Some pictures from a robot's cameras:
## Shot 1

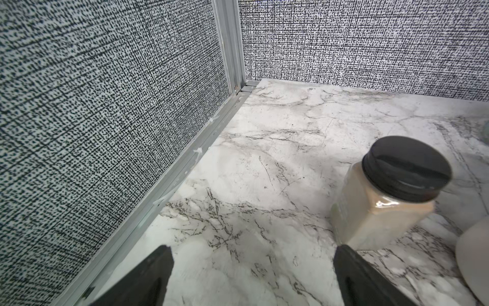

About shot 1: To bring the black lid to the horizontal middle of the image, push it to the left.
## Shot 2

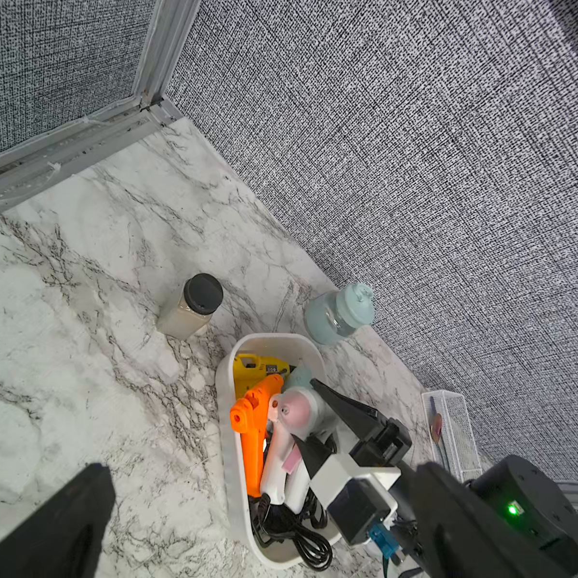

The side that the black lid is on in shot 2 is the left.
